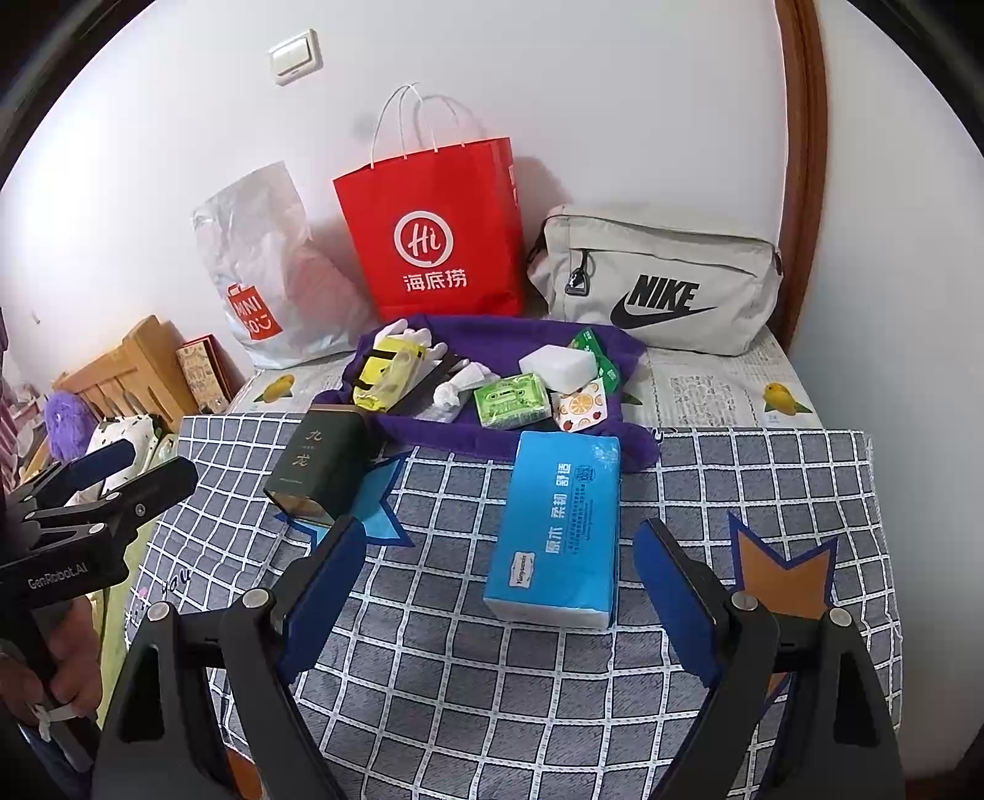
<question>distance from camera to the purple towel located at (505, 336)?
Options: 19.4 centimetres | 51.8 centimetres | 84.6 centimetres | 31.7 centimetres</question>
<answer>51.8 centimetres</answer>
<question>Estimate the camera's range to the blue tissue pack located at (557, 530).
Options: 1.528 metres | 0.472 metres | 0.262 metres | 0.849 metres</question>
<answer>0.262 metres</answer>
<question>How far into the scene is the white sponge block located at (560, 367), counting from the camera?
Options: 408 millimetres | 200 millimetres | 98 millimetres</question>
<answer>408 millimetres</answer>
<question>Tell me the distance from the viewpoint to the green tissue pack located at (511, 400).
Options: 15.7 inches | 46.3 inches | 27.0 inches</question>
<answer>15.7 inches</answer>
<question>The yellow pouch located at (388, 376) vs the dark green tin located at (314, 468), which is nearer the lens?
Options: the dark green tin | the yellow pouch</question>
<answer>the dark green tin</answer>
